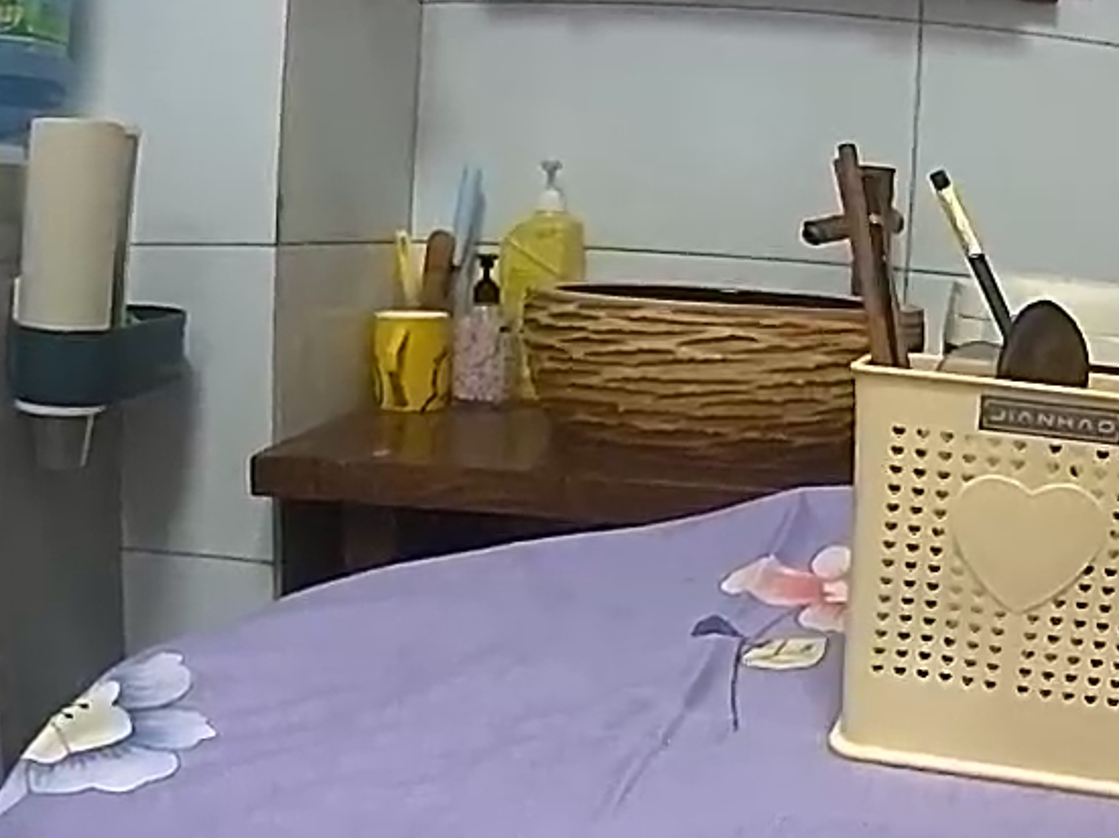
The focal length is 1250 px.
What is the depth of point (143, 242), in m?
1.086
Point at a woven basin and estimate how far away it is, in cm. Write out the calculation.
Position in the image: (626, 360)
Edges: (686, 446), (696, 288)
Apparent size = √((696 - 686)² + (446 - 288)²) = 158 px
Real size ≈ 13.4 cm
Depth = focal length · real size / apparent size = 1250 · 13.4 / 158 = 106.0 cm
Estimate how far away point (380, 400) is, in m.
1.333
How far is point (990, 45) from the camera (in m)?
1.327
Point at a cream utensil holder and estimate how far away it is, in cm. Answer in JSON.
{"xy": [1032, 524], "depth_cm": 43.5}
